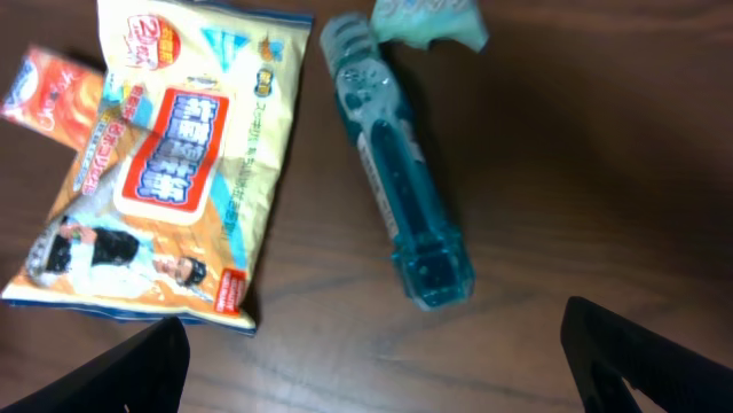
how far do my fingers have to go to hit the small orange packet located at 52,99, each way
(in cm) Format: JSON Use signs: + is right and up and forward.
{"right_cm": -20.9, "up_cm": 3.3, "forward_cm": 18.0}
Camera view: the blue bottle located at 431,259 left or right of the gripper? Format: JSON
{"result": "right"}
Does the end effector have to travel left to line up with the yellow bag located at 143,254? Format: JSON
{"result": true}
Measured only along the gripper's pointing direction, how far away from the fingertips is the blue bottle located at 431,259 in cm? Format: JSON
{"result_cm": 8.0}
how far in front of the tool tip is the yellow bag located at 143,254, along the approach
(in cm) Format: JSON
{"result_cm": 10.5}
